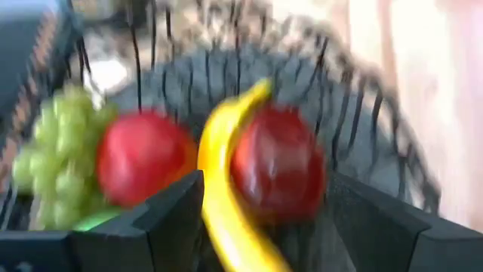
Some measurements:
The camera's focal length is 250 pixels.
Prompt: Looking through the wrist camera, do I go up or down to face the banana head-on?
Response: down

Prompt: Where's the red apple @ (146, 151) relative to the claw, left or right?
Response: left

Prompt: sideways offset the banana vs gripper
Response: 0.6 cm left

